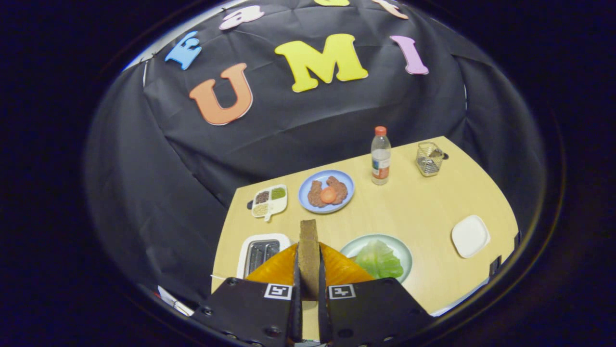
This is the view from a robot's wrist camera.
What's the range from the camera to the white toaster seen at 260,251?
11 in.

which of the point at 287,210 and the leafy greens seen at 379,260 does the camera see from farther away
The point at 287,210.

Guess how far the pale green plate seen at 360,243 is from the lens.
15 in.

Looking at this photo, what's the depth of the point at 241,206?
25 in.

